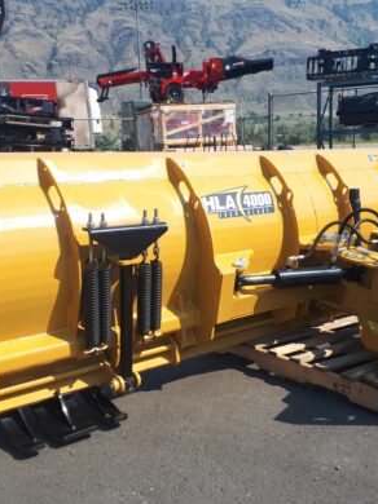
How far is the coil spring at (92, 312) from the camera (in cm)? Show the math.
Endpoints: (91, 263), (90, 350)
Actual size ≈ 37.0 cm
Size in pixels = sqrt((91 - 90)^2 + (350 - 263)^2) = 87 px
Focal length ≈ 610 px
Distance = focal length * actual size / size in pixels = 610 * 37.0 / 87 = 259.4 cm
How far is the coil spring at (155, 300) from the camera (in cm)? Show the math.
Endpoints: (157, 259), (156, 331)
Actual size ≈ 33.3 cm
Size in pixels = sqrt((157 - 156)^2 + (331 - 259)^2) = 72 px
Distance = focal length * actual size / size in pixels = 610 * 33.3 / 72 = 282.1 cm
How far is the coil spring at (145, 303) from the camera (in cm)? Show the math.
Endpoints: (144, 260), (143, 336)
Actual size ≈ 34.2 cm
Size in pixels = sqrt((144 - 143)^2 + (336 - 260)^2) = 76 px
Distance = focal length * actual size / size in pixels = 610 * 34.2 / 76 = 274.5 cm
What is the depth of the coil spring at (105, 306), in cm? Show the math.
Endpoints: (105, 266), (106, 345)
Actual size ≈ 34.0 cm
Size in pixels = sqrt((106 - 105)^2 + (345 - 266)^2) = 79 px
Distance = focal length * actual size / size in pixels = 610 * 34.0 / 79 = 262.5 cm
